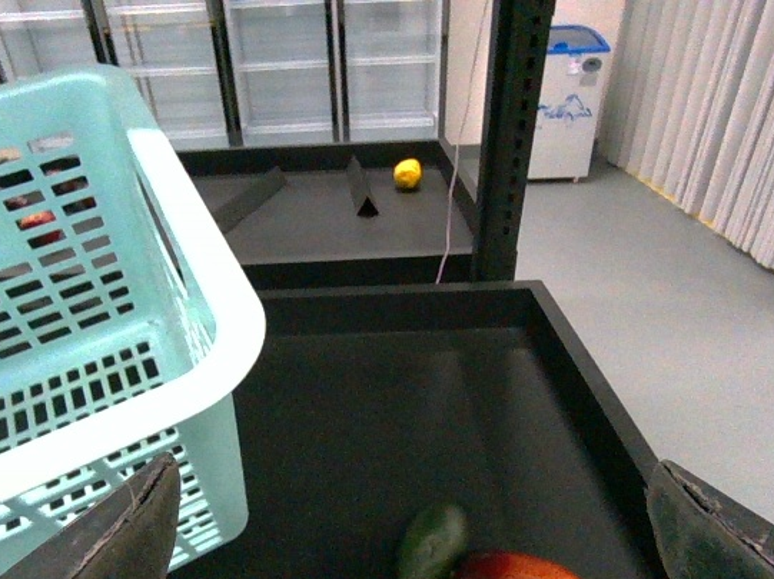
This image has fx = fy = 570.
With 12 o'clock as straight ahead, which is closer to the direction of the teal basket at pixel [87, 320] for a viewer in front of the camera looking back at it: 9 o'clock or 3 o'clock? 3 o'clock
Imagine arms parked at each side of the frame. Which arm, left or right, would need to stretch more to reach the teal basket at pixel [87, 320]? right
